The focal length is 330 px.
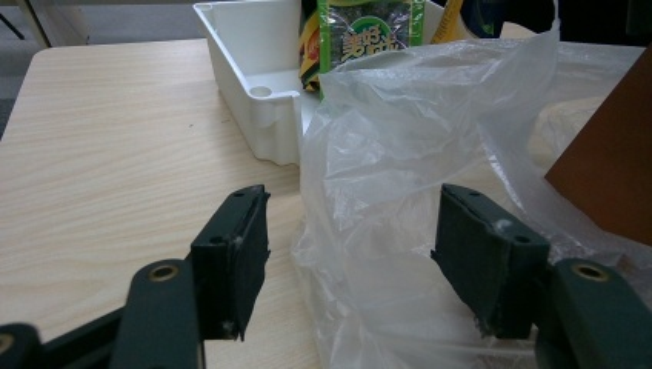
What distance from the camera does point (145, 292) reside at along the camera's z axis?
61mm

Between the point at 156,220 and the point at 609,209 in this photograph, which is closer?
the point at 609,209

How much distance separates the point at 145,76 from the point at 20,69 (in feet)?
5.123

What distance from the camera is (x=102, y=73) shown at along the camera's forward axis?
0.374m

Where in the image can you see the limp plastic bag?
(431, 125)

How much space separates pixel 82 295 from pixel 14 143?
17.7 cm

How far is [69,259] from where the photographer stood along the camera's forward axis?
214mm

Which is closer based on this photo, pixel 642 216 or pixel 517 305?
pixel 517 305

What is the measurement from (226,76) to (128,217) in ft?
0.456

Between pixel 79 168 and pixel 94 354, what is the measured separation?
0.266 meters

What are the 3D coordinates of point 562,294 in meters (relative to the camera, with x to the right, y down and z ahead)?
(0.044, 0.020, 0.061)

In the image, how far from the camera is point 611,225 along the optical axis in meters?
0.111

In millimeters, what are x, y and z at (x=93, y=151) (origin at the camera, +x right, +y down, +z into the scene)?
(-200, -29, 285)

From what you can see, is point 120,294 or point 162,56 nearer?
point 120,294

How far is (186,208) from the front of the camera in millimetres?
253

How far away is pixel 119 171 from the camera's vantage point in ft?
0.893

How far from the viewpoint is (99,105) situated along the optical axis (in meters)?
0.331

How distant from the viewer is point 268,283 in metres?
0.217
